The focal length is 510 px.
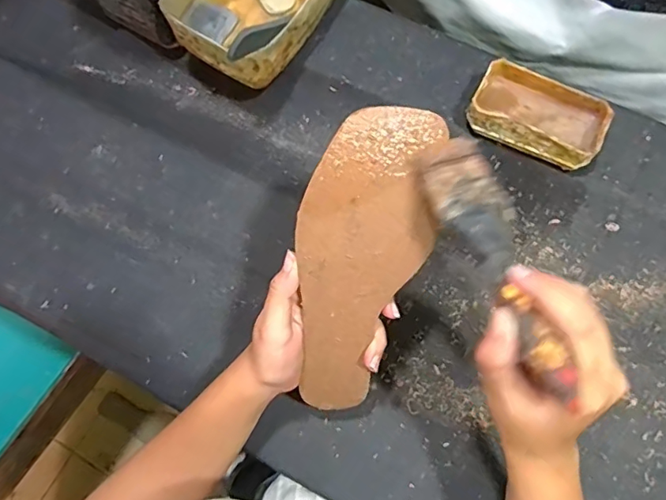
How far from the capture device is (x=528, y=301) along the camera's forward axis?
25.1cm

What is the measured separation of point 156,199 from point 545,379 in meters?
0.413

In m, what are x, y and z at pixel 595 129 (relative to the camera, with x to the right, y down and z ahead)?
(0.255, -0.117, 0.485)

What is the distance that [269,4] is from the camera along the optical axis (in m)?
0.561

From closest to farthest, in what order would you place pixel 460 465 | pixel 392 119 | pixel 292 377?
pixel 392 119 → pixel 292 377 → pixel 460 465

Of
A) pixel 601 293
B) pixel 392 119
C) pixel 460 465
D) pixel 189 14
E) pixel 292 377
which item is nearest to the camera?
pixel 392 119

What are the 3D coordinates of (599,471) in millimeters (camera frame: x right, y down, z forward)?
(227, 188, 424)

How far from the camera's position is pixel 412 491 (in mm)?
428

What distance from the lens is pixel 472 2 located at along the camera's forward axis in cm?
67.8

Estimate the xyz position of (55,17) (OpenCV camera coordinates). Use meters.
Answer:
(-0.314, -0.263, 0.601)

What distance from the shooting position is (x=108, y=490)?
15.63 inches

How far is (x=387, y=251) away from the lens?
0.322 metres

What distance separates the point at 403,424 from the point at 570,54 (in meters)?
0.555

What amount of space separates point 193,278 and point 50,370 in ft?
1.288

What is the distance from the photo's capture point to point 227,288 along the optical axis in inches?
19.36

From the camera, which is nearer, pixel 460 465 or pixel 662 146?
pixel 460 465

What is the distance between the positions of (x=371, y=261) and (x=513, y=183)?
25.9 centimetres

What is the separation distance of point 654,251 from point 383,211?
33.1 cm

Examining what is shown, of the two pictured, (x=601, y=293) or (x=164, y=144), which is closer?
(x=601, y=293)

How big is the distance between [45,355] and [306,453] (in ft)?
1.643

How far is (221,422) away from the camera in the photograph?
381mm

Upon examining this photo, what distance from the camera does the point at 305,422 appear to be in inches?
17.65

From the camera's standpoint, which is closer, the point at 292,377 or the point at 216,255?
the point at 292,377
